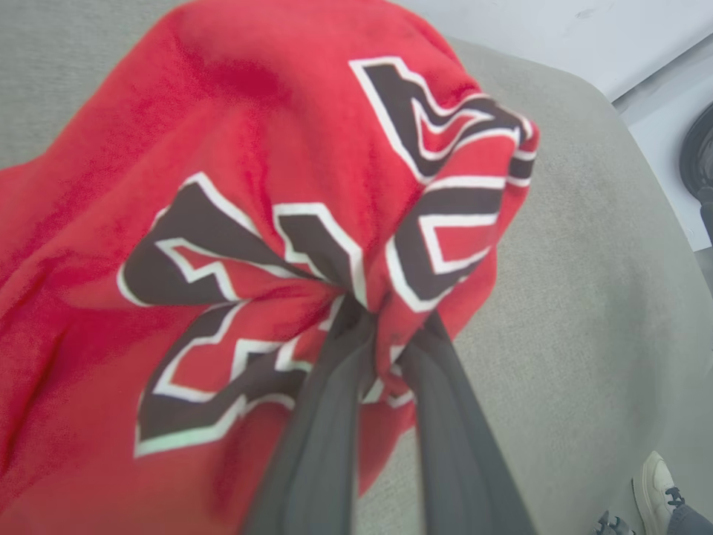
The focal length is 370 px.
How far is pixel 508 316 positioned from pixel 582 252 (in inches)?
5.43

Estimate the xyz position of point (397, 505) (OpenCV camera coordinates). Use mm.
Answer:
(22, 131, 200)

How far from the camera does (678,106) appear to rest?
78.4cm

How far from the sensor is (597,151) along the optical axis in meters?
0.447

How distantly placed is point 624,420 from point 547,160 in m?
0.269

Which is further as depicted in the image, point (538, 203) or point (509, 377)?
point (538, 203)

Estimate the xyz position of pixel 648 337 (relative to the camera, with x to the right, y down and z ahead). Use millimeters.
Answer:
(310, 76, 350)

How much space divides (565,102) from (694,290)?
1.048 ft

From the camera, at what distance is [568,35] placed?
61.7 cm

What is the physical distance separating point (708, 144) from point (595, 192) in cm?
68.3

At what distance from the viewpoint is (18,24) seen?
0.205m

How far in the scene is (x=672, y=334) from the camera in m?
0.376

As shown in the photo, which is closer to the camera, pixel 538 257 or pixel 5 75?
pixel 5 75

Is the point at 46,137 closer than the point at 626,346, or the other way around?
the point at 46,137

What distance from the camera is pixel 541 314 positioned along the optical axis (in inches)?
11.23

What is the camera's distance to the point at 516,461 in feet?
0.792

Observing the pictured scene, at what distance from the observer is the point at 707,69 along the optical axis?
0.710 m
